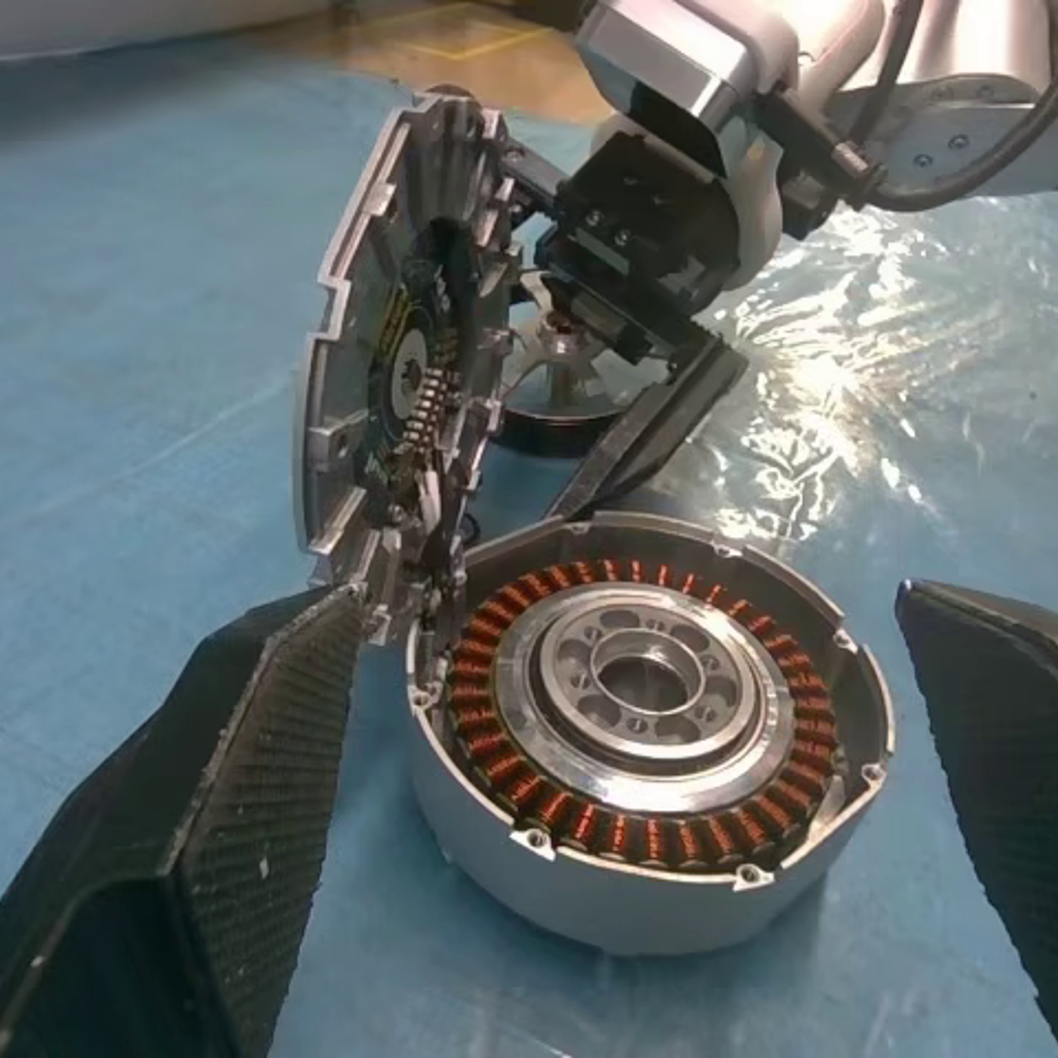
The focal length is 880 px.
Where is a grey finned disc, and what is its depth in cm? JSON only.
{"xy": [395, 413], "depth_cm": 15.3}
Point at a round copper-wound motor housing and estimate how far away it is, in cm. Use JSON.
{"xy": [651, 728], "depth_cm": 16.2}
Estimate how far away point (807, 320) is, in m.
0.401
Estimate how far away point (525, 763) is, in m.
0.159
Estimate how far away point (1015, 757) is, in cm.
7.9
